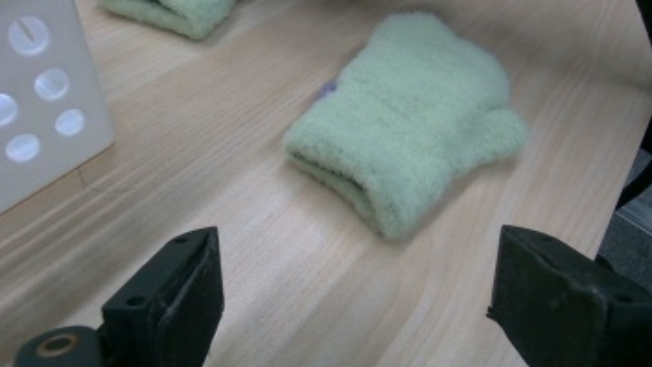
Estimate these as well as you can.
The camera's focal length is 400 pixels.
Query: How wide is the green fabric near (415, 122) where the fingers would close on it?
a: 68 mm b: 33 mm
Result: a: 68 mm
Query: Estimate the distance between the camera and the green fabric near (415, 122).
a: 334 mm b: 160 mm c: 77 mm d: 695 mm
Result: b: 160 mm
